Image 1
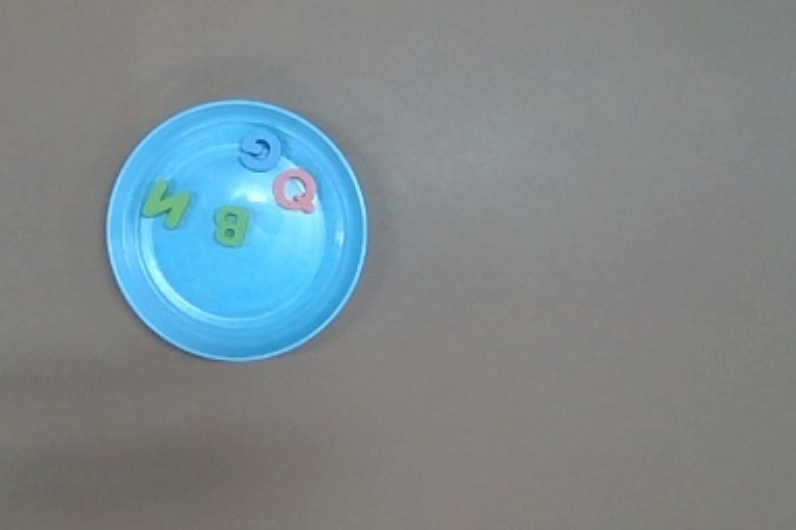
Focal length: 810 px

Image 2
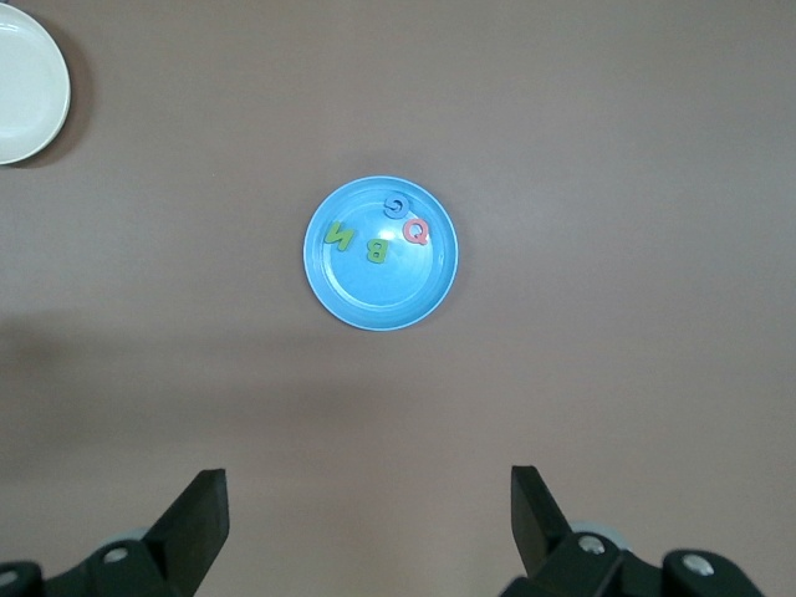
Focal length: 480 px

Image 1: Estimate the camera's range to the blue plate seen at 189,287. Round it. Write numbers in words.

Sixty-three centimetres.

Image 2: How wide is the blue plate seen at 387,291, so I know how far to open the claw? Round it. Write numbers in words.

Twenty centimetres.

